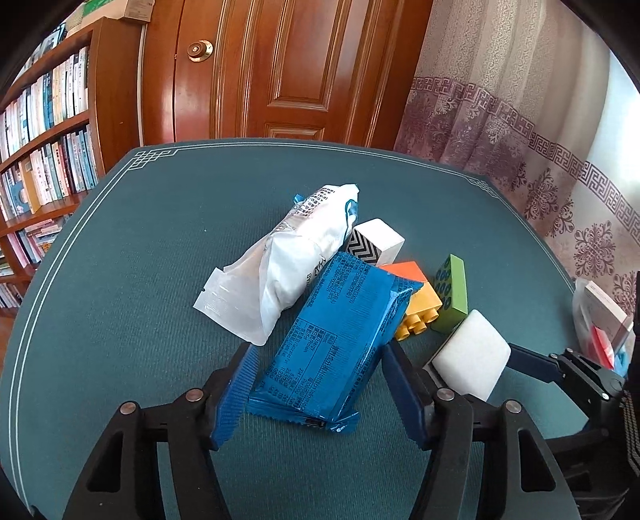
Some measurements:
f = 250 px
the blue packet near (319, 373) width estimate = 5 cm
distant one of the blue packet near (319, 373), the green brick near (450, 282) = The green brick
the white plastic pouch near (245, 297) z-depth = 12 cm
